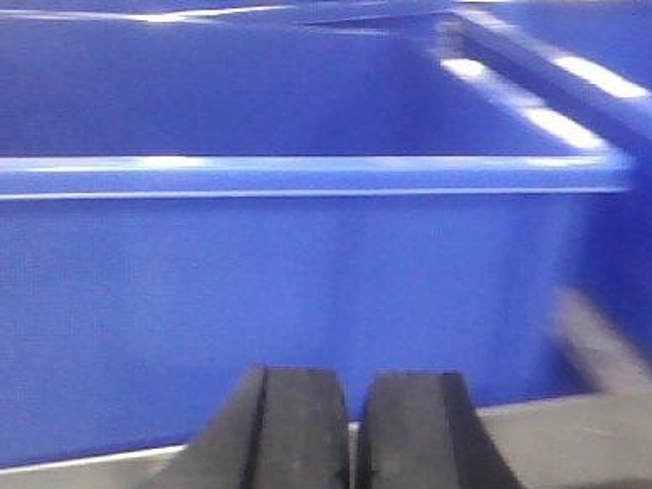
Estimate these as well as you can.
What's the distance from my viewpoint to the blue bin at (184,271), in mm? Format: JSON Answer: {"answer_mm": 385}
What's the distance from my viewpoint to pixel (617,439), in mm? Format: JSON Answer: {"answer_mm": 501}
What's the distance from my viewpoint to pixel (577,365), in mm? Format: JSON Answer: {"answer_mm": 526}
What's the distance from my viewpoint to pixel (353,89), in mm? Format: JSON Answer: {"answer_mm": 728}
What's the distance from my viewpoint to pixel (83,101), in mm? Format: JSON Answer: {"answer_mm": 689}
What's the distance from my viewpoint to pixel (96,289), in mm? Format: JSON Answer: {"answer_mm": 384}
